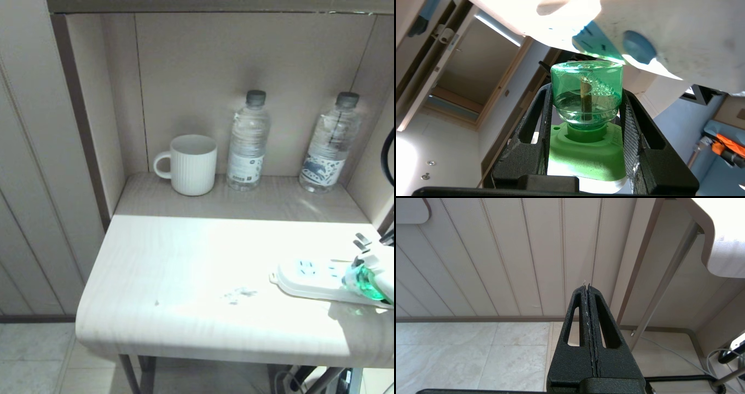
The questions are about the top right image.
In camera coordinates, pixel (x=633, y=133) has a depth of 0.095 metres.
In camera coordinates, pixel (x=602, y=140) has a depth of 0.120 metres.
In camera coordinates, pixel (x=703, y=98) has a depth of 0.475 metres.
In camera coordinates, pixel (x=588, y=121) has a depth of 0.112 metres.
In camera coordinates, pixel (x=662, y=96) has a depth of 0.361 metres.
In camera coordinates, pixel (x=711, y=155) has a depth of 1.575 metres.
